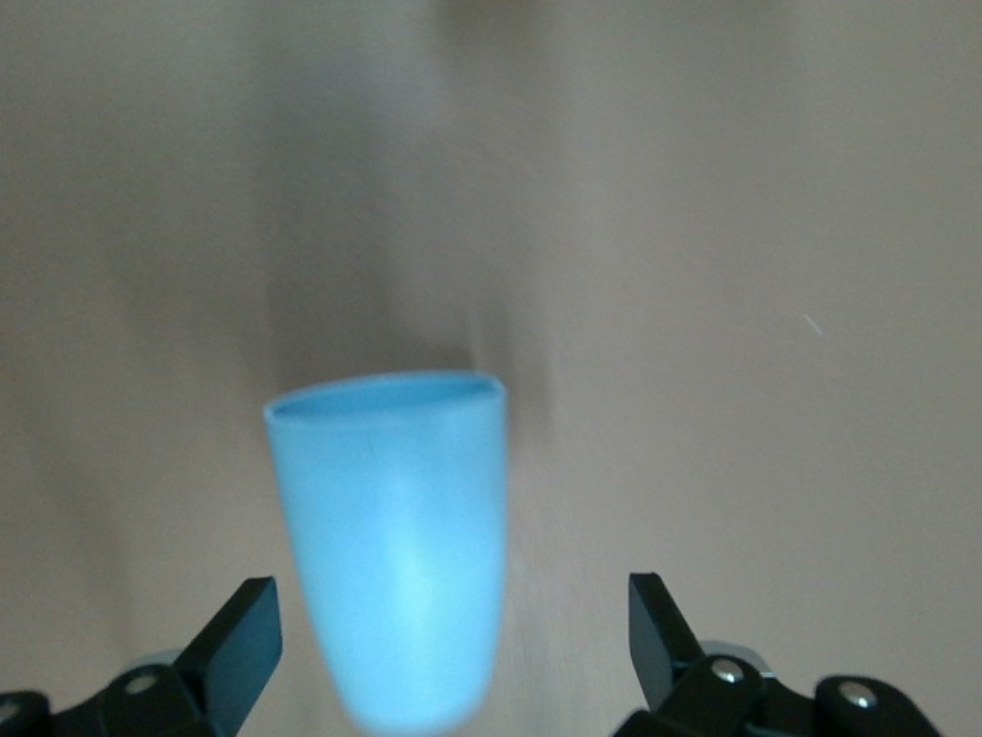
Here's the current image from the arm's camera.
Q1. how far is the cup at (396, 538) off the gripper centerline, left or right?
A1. Left 17 mm

